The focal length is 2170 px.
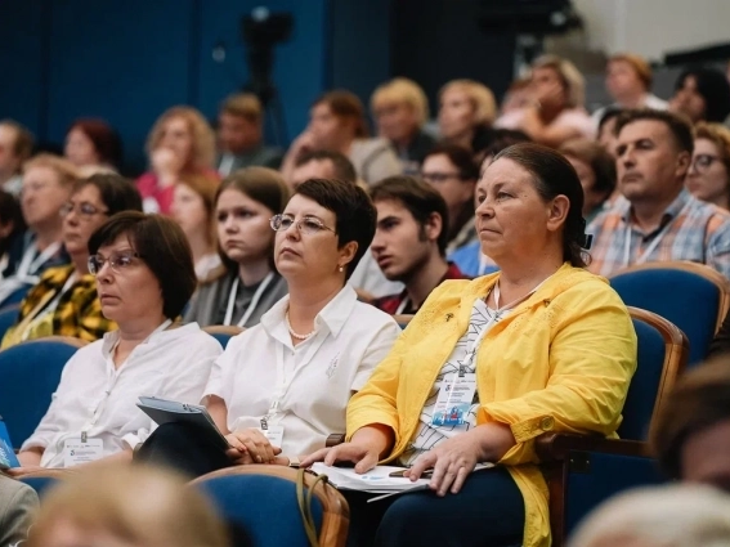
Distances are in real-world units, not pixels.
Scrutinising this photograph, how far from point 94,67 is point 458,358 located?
10560mm

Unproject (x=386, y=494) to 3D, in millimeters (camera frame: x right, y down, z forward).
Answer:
(46, 468, 4588)

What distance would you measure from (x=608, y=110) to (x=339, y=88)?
4165 millimetres

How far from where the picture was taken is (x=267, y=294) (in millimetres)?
6983

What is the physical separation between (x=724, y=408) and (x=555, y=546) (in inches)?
93.6

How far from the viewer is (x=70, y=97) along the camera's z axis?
50.6 feet

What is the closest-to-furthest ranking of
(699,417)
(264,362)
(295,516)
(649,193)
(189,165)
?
(699,417)
(295,516)
(264,362)
(649,193)
(189,165)

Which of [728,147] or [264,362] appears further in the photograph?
[728,147]

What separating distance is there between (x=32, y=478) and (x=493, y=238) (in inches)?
48.2

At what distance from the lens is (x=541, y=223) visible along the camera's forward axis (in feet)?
17.0

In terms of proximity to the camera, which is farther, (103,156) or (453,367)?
(103,156)

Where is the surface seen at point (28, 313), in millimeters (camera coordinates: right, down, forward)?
(-1203, 143, 7757)

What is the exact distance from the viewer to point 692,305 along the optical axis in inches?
221

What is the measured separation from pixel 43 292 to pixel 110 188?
45 centimetres

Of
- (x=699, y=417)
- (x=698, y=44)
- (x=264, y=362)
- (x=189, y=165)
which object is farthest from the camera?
(x=698, y=44)

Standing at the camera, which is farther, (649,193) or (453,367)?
(649,193)

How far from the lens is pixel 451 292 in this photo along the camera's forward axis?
543 centimetres

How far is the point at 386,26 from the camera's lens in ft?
49.3

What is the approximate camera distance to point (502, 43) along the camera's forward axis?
48.2 feet

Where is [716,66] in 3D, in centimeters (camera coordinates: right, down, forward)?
(193, -114, 1191)

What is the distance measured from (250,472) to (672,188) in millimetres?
2963

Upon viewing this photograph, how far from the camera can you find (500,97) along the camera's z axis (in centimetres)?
1485

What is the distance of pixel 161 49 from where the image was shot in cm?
1499
